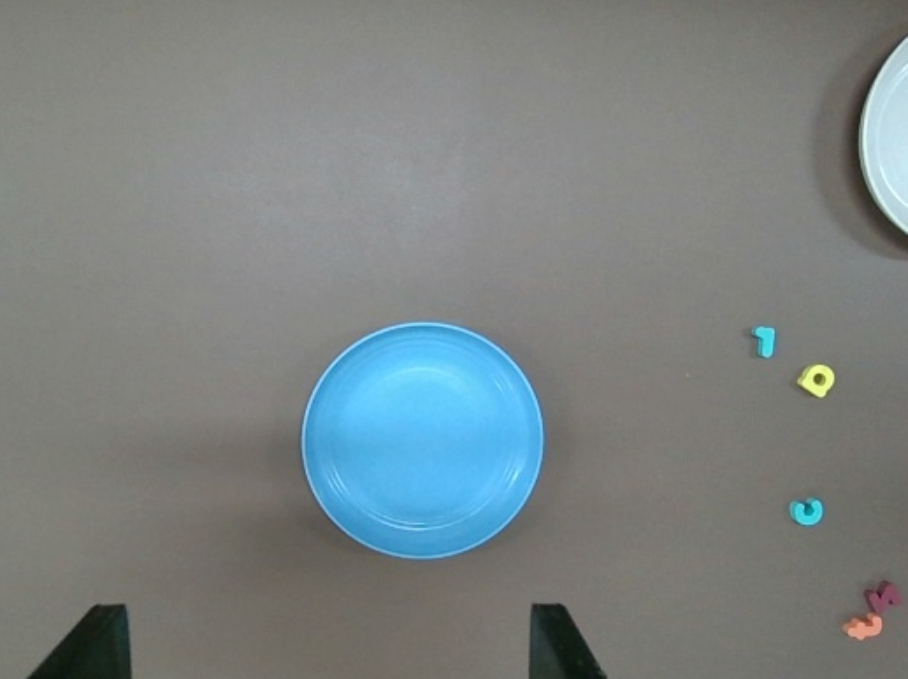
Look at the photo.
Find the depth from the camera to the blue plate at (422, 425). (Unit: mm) ~572mm
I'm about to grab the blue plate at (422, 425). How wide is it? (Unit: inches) ~7.7in
